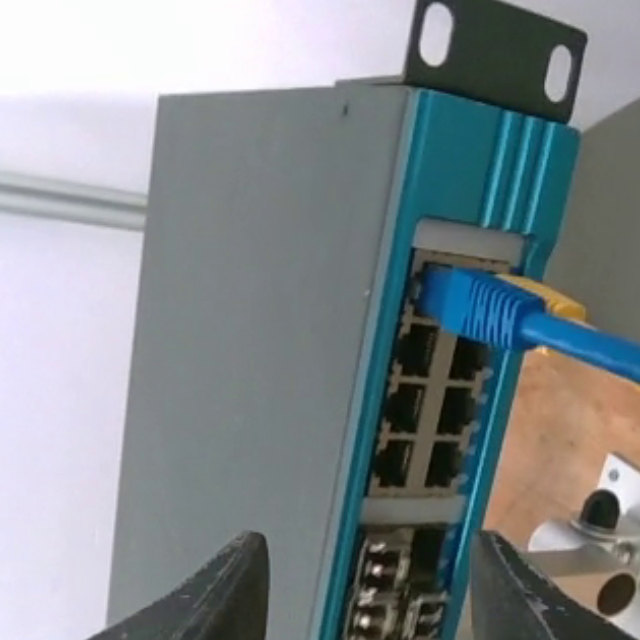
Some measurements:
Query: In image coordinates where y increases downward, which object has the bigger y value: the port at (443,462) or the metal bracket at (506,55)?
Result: The port
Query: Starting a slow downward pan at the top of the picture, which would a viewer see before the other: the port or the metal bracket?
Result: The metal bracket
